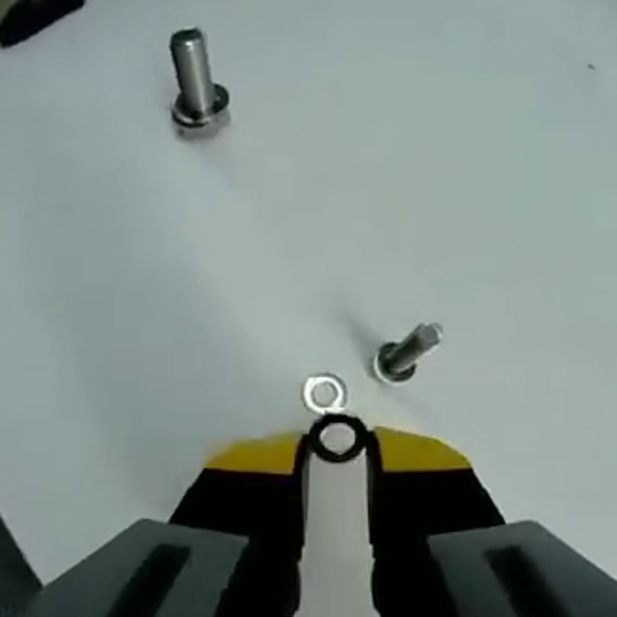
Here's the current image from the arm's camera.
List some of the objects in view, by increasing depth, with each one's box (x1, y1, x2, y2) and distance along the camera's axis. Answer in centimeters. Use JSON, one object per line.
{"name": "silver metal bolt", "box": [374, 323, 443, 383], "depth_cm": 15.9}
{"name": "silver metal washer", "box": [302, 374, 347, 415], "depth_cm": 17.3}
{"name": "silver metal bolt", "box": [170, 28, 228, 136], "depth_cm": 21.4}

